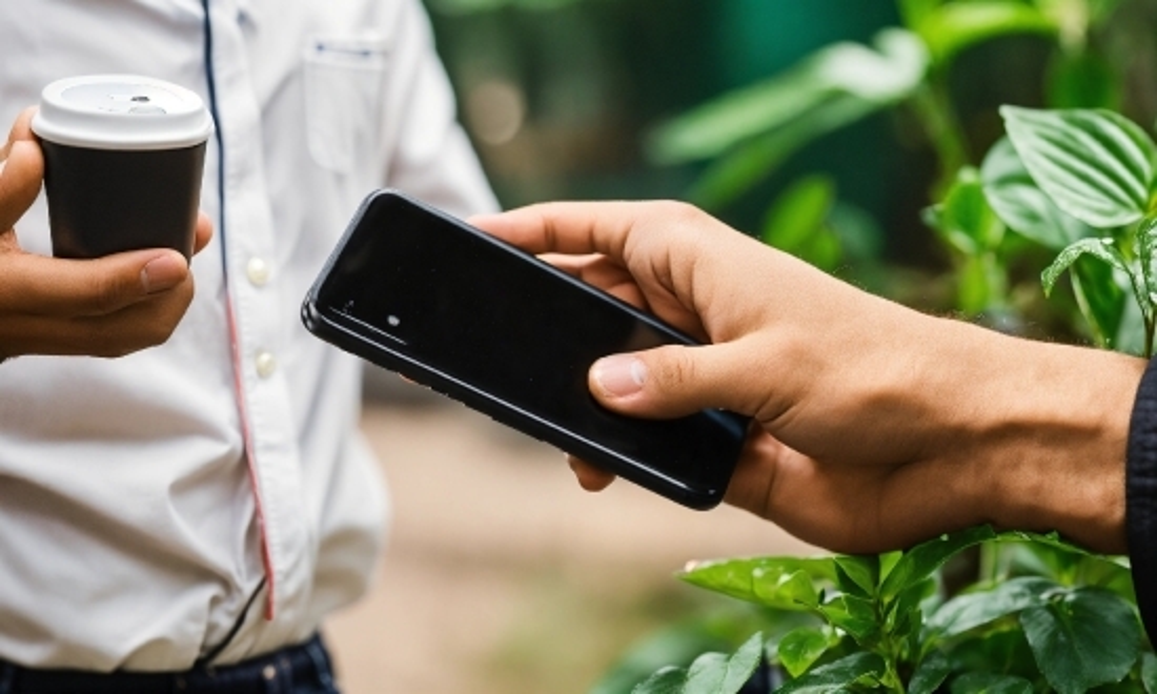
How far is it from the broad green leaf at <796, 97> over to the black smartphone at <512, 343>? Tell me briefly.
41.1 cm

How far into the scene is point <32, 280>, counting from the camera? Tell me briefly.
It's about 55.6 cm away.

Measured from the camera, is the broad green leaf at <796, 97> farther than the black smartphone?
yes

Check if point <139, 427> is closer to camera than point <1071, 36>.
yes

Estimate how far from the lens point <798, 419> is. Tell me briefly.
The depth is 61.4 cm.

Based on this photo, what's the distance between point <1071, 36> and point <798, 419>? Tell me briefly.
It's about 39.3 cm.

